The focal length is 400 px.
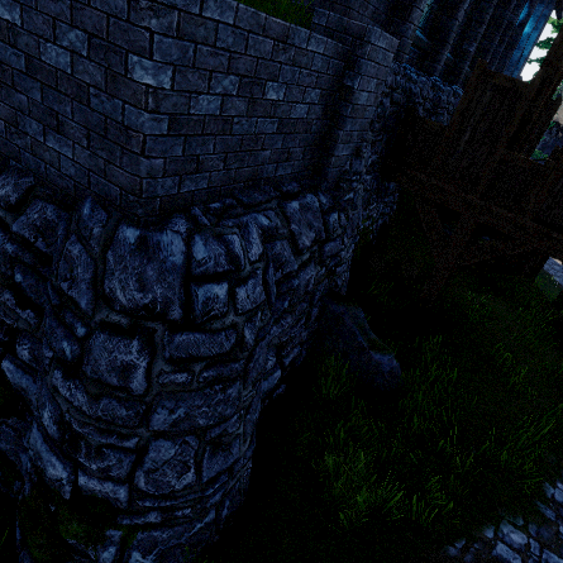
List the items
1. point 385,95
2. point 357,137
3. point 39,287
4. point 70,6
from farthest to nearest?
point 385,95 > point 357,137 > point 39,287 > point 70,6

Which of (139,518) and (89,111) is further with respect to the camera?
(139,518)

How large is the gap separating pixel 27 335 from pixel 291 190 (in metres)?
3.78

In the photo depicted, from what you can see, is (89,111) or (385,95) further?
(385,95)

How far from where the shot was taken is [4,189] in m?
4.73

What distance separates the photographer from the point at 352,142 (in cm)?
653

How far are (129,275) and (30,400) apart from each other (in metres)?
2.64

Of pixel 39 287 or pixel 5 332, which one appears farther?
pixel 5 332

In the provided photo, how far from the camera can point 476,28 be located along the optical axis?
12244 millimetres

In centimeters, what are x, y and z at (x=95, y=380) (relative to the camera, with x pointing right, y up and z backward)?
(-175, -95, -394)

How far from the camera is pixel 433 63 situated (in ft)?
34.5

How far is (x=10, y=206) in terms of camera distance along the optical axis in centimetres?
474

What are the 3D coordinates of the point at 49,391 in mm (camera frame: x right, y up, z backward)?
(-2384, -1161, -4331)

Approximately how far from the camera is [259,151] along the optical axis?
503 centimetres

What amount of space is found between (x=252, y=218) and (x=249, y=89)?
1337 mm

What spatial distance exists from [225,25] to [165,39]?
684mm

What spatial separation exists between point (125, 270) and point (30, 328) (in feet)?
6.77

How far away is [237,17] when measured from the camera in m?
3.80

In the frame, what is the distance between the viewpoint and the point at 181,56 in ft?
11.5

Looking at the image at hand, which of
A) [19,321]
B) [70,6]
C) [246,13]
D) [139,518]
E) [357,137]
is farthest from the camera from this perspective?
[357,137]

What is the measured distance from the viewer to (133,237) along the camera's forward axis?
379 centimetres

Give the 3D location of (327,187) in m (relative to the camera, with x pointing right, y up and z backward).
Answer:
(0.75, 1.47, -6.56)

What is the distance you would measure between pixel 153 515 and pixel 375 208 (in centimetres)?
769
